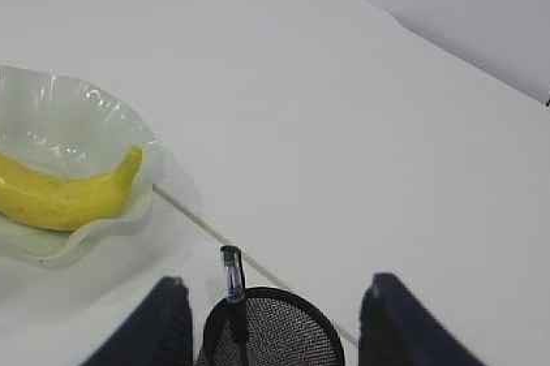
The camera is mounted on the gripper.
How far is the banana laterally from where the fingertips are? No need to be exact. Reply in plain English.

The side-to-side move that centers the gripper on the banana is 177 millimeters to the left.

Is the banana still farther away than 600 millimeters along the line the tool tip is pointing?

no

